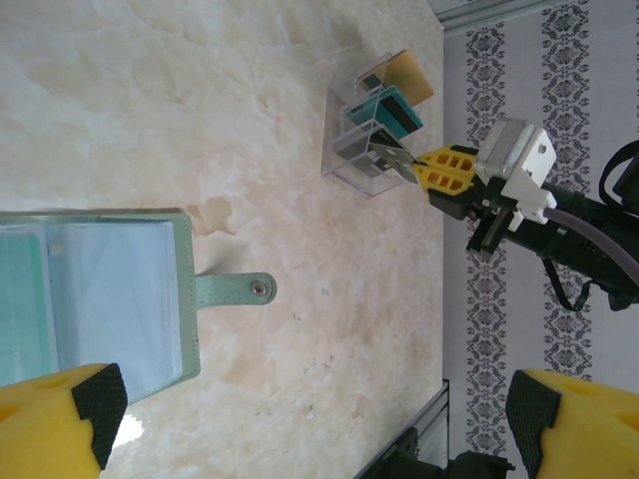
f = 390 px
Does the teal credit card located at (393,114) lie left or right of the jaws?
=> right
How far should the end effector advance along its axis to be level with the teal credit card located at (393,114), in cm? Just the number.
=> 35.5
